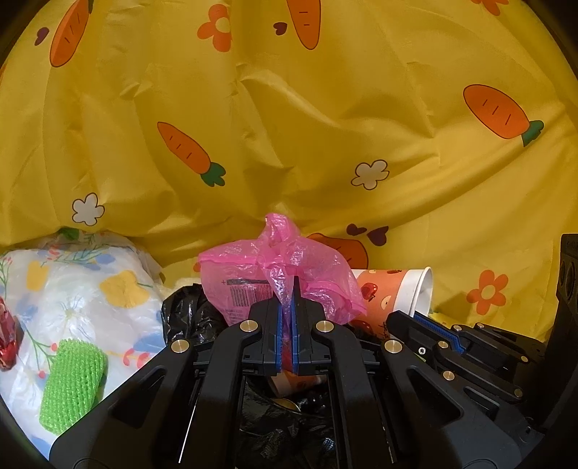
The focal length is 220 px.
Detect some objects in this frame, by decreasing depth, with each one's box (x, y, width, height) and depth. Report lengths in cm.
black plastic bag: [161, 284, 66, 62], 20.3 cm
orange paper cup: [350, 267, 83, 72], 15.0 cm

